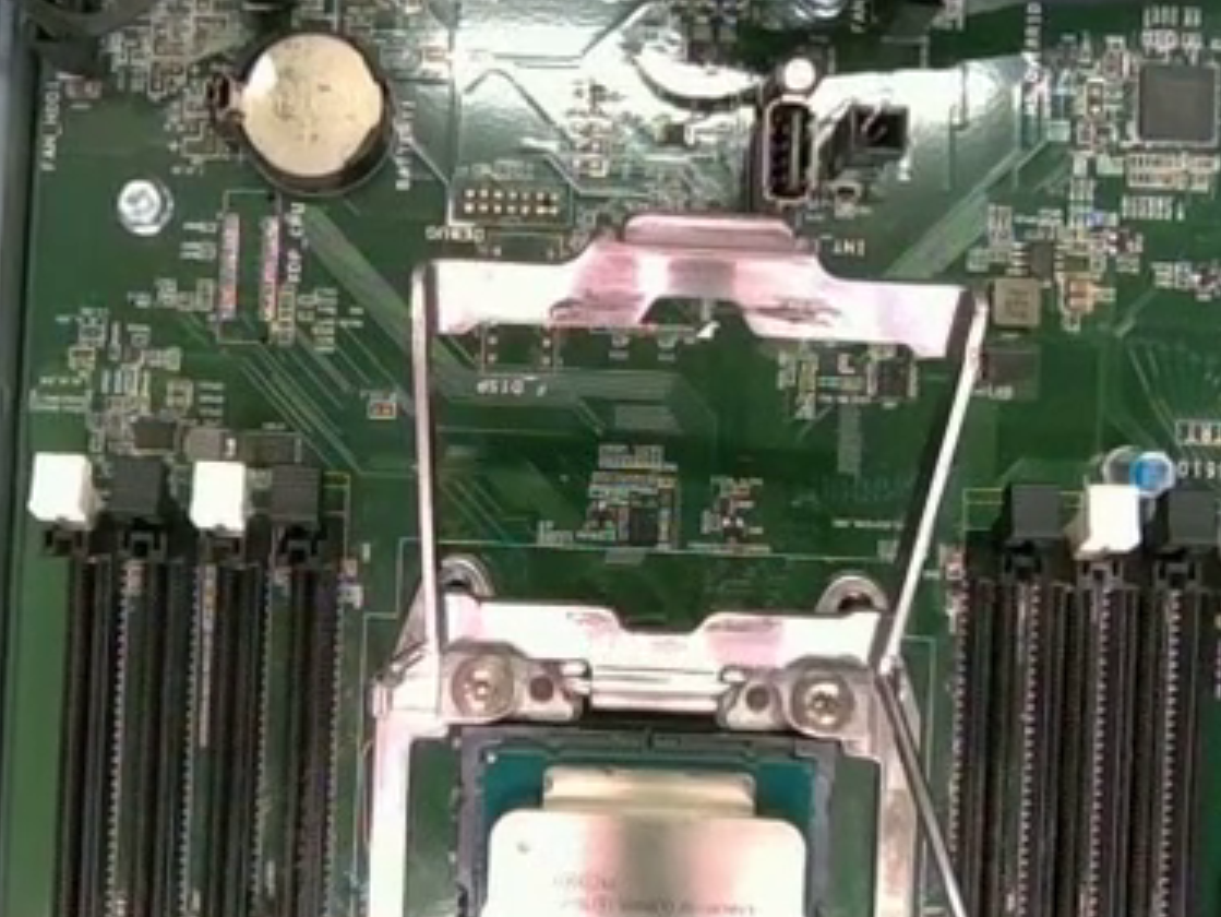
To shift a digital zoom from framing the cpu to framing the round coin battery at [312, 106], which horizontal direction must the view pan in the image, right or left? Left
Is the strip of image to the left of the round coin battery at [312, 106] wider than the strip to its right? No
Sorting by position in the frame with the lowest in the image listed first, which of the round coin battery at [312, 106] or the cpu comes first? The cpu
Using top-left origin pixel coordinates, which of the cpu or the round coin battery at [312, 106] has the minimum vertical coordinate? The round coin battery
